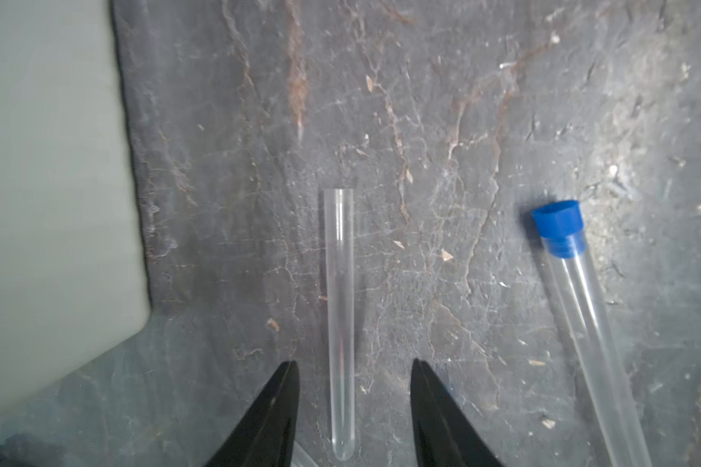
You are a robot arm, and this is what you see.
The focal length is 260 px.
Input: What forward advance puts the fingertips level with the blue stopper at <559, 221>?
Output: Around 3.7 cm to go.
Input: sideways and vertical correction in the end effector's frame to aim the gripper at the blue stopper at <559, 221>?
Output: It's 8.6 cm to the right and 4.1 cm up in the gripper's frame.
